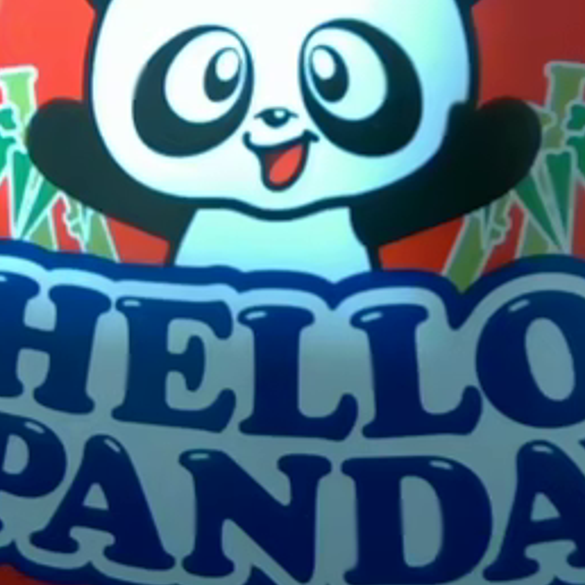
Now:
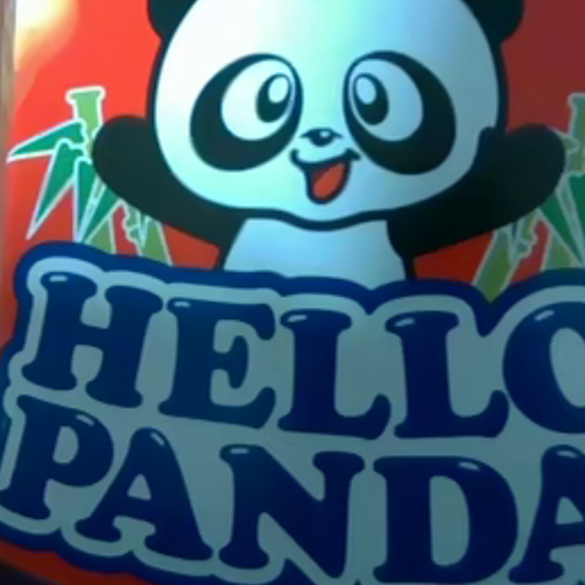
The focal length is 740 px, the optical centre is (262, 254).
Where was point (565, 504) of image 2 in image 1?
on the gripper
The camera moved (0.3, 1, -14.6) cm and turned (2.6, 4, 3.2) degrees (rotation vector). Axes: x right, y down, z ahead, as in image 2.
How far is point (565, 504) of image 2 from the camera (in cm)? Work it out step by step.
Match in image 1: it moves with the camera, so can't triangulate
Estimated depth ~ 6.7 cm
